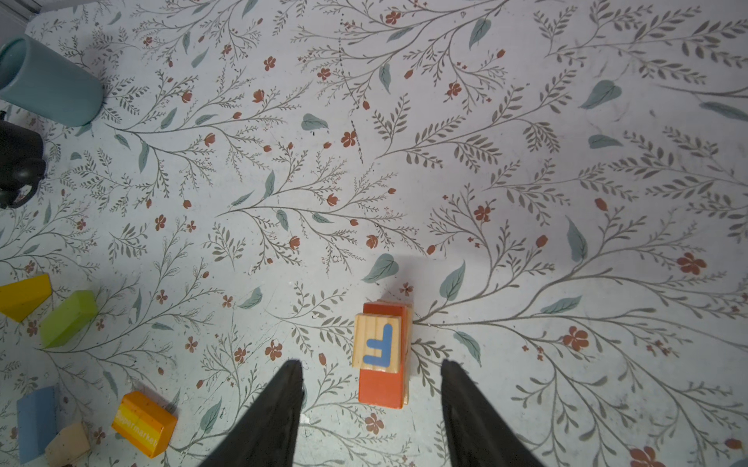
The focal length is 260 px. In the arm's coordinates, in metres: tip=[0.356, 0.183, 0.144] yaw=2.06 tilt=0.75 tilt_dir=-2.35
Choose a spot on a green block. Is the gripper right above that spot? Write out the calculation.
Green block: at (68, 317)
Where the gripper would land: (398, 343)
Error right in the picture ≈ -0.370 m
Error up in the picture ≈ 0.005 m
Picture right, in the arm's axes = (cos(yaw), sin(yaw)) = (cos(2.06), sin(2.06)) = (-0.470, 0.883)
Picture up, in the arm's axes = (-sin(yaw), cos(yaw)) = (-0.883, -0.470)
Move = error right × picture right + error up × picture up = -0.370 × (-0.470, 0.883) + 0.005 × (-0.883, -0.470) = (0.169, -0.329) m
Target = tip + move = (0.356, 0.183) + (0.169, -0.329) = (0.525, -0.146) m
Distance to move = √(0.169² + (-0.329)²) = 0.370 m
Lined up (within 0.02 m)? 0.370 ≥ 0.02, so no
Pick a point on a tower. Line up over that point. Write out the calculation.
Tower: at (382, 388)
Where the gripper would land: (398, 343)
Error right in the picture ≈ -0.013 m
Error up in the picture ≈ -0.029 m
Picture right, in the arm's axes = (cos(yaw), sin(yaw)) = (cos(2.06), sin(2.06)) = (-0.470, 0.883)
Picture up, in the arm's axes = (-sin(yaw), cos(yaw)) = (-0.883, -0.470)
Move = error right × picture right + error up × picture up = -0.013 × (-0.470, 0.883) + (-0.029) × (-0.883, -0.470) = (0.032, 0.002) m
Target = tip + move = (0.356, 0.183) + (0.032, 0.002) = (0.388, 0.185) m
Distance to move = √(0.032² + 0.002²) = 0.032 m
Lined up already (within 0.02 m)? 0.032 ≥ 0.02, so no
